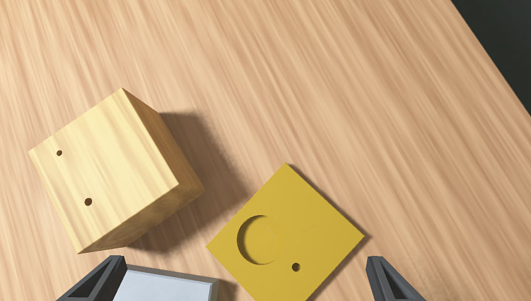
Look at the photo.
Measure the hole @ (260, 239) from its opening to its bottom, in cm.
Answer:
0.7 centimetres
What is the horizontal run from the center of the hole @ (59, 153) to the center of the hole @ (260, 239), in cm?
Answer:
14.7 centimetres
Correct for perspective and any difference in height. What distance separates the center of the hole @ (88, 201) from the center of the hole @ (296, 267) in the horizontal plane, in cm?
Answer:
14.2 centimetres
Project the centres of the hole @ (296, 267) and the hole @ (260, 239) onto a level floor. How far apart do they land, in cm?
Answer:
3.3 centimetres
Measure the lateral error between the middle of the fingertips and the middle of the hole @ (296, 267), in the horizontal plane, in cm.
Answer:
2.3 centimetres
